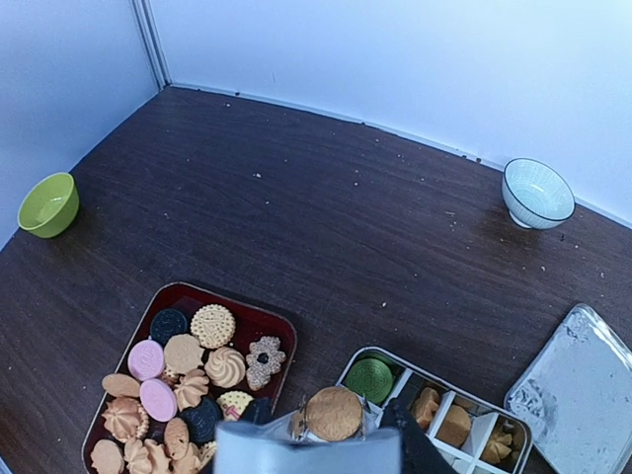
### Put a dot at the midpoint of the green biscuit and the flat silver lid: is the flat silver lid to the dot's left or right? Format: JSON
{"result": "right"}

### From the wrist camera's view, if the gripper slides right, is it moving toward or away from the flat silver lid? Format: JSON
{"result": "toward"}

